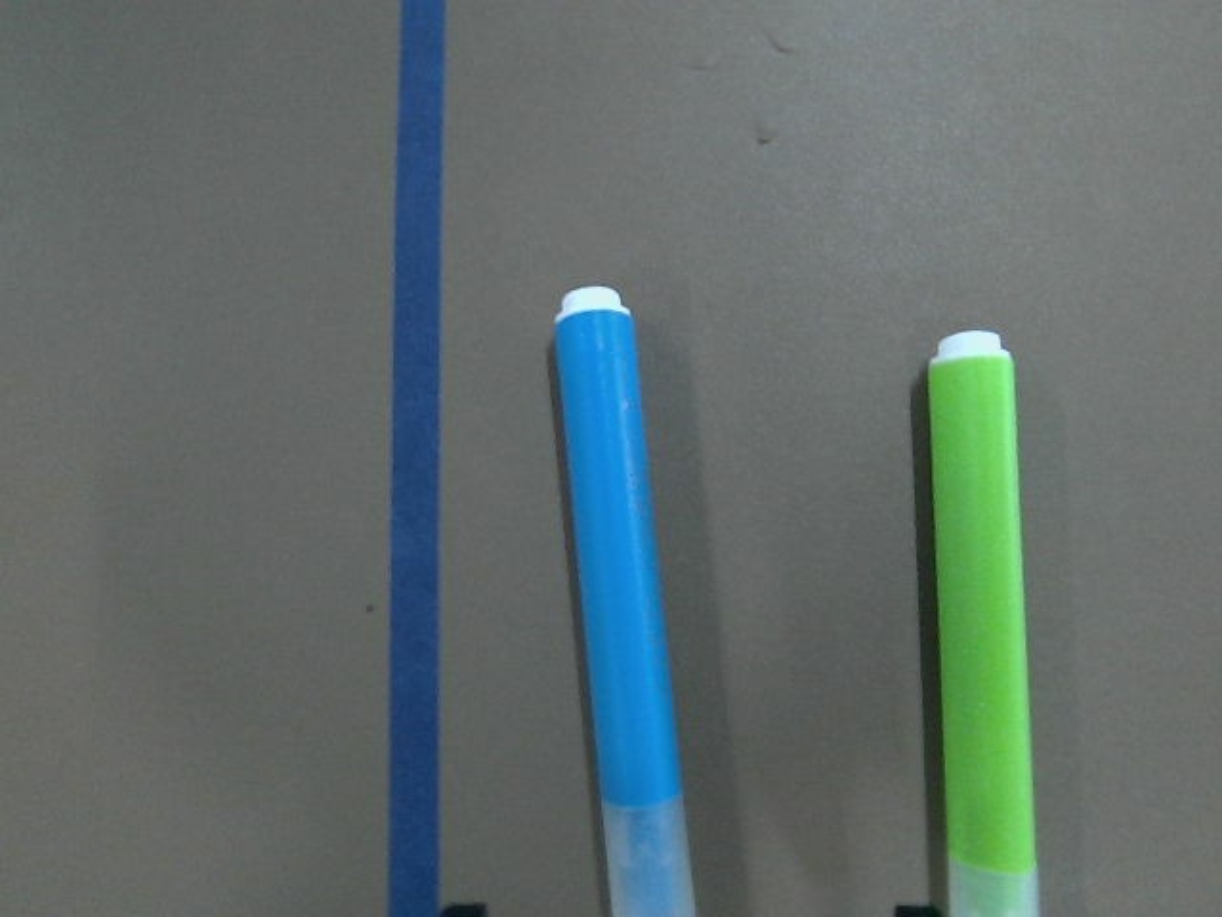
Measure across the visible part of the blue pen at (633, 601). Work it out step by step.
Real span ≈ 1.4 cm
Edge pixels: (584, 607), (660, 599)
Span in the image = √((660 − 584)² + (607 − 599)²) = 76 px
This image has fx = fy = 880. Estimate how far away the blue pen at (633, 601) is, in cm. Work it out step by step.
Distance = focal length × real span / span in the image = 880 × 1.4 / 76 = 16.2 cm
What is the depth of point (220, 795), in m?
0.176
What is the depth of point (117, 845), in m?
0.176
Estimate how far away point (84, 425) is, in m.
0.187
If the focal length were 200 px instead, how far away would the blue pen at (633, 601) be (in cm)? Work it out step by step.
Distance = focal length × real span / span in the image = 200 × 1.4 / 76 = 3.7 cm
